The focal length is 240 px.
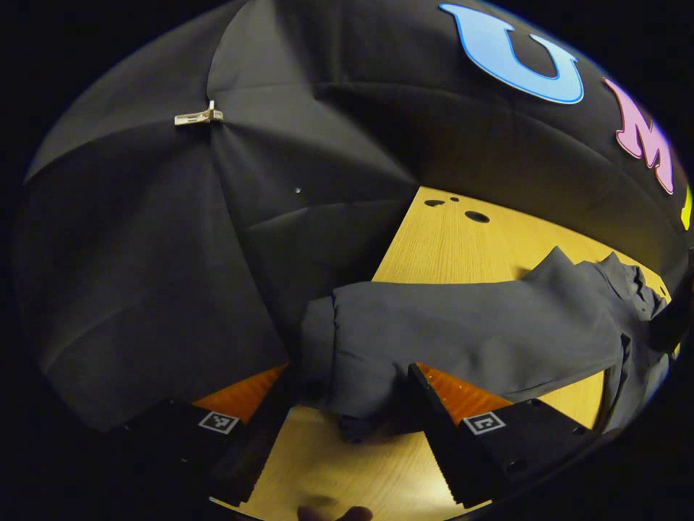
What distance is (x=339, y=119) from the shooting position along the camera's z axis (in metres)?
0.409

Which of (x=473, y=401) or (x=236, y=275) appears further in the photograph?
(x=236, y=275)

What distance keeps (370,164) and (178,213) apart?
408 mm

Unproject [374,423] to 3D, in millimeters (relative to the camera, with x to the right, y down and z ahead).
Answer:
(16, 115, 110)

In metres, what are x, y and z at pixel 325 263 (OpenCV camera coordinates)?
(-0.054, 0.009, 0.585)

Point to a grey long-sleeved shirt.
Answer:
(498, 326)

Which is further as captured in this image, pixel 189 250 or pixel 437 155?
pixel 437 155

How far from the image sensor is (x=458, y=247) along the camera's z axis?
0.313 m

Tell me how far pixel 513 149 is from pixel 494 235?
0.778ft

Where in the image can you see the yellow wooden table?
(440, 239)

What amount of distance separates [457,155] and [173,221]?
58.4 cm

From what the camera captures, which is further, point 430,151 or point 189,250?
point 430,151

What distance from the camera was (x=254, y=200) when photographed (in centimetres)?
43.7

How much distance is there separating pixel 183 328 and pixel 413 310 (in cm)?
43.8

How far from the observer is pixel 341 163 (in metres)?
0.461

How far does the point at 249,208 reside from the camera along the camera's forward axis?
1.436 ft

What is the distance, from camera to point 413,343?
0.520 feet

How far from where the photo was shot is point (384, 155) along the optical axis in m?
0.470

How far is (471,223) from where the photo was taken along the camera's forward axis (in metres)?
0.380
